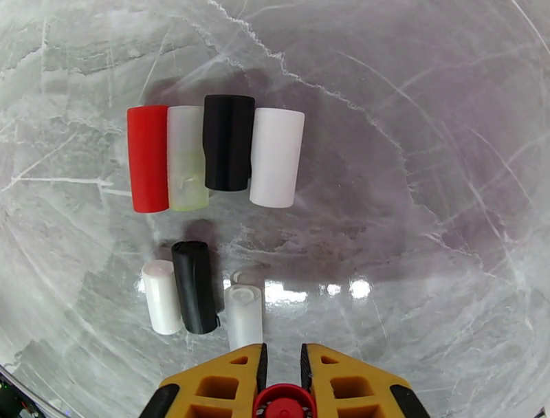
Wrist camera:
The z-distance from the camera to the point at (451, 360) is 125 mm.
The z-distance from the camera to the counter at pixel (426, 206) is 103 mm.
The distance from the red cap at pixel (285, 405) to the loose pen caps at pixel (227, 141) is 78 mm.
